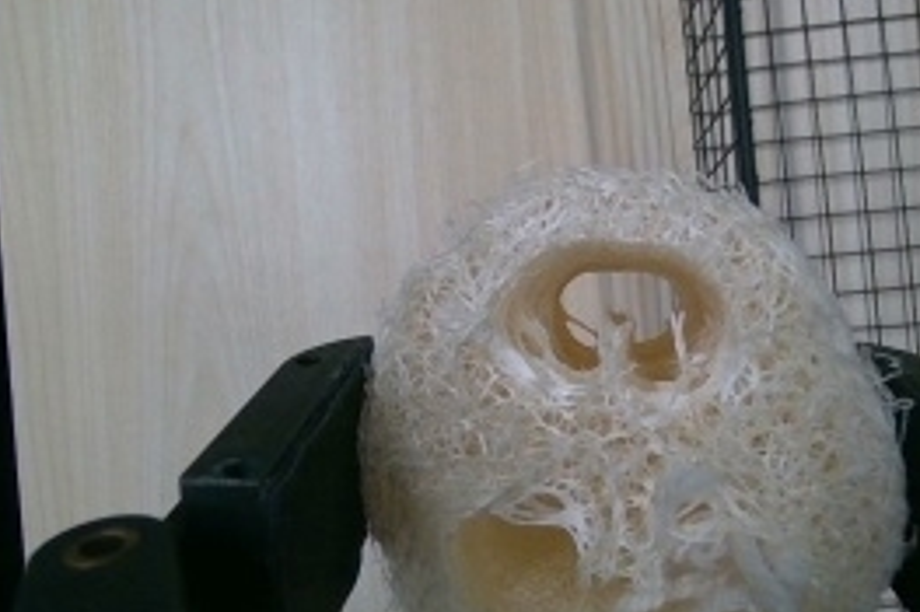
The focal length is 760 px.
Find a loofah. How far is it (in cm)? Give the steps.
Position in the image: (634, 494)
Opposite edges: (369, 504), (883, 394)
Apparent size = √((883 - 369)² + (504 - 394)²) = 526 px
True size ≈ 5.8 cm
Depth = focal length × true size / apparent size = 760 × 5.8 / 526 = 8.4 cm
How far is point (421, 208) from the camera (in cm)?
26.0
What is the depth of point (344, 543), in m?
0.084
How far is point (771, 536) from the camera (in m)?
0.078
